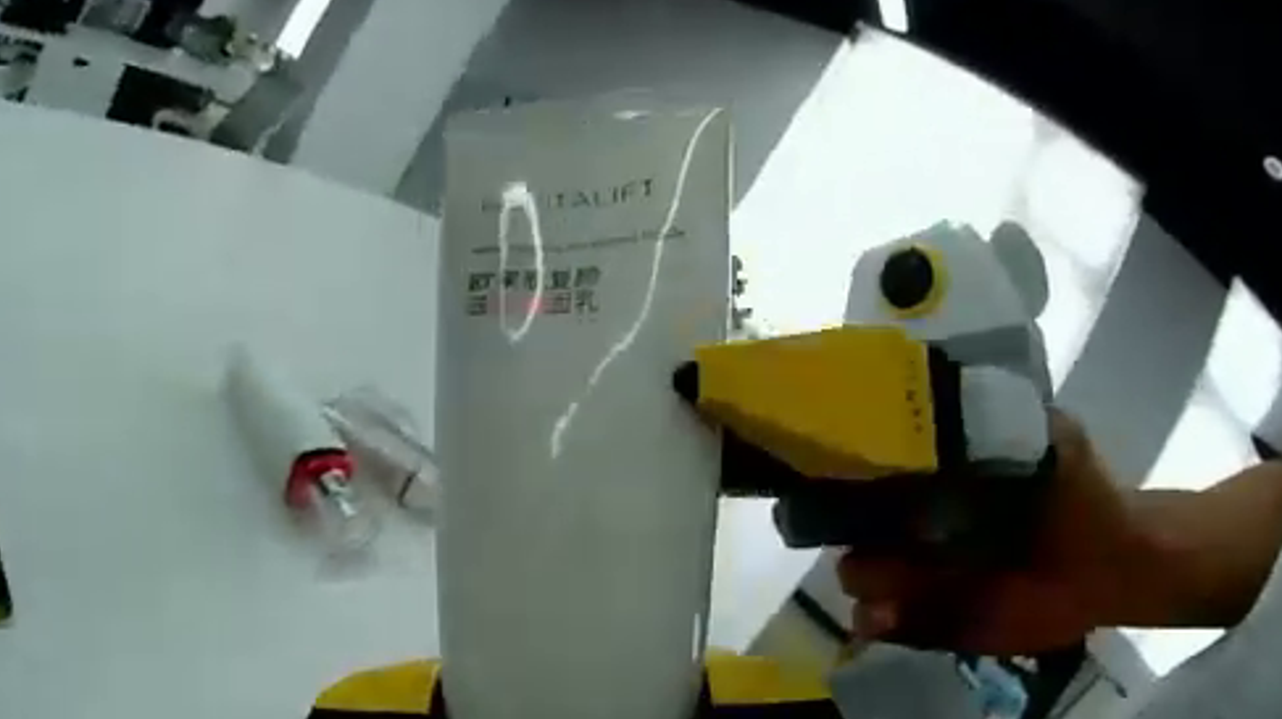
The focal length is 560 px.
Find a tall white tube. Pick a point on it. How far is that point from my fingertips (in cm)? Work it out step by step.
Where the fingertips would meet: pixel (567, 618), depth ~ 12.4 cm
Tall white tube: pixel (583, 238), depth ~ 8.1 cm
Ahead = object depth - fingertip depth = 8.1 - 12.4 = -4.3 cm
Right of the fingertips ~ 0.3 cm
Down from the fingertips ~ -7.5 cm
Distance = sqrt(ahead**2 + right**2 + down**2) = sqrt((-4.3)**2 + 0.3**2 + (-7.5)**2) = 8.7 cm
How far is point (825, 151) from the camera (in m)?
2.33
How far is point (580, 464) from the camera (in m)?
0.08
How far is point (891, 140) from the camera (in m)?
2.16
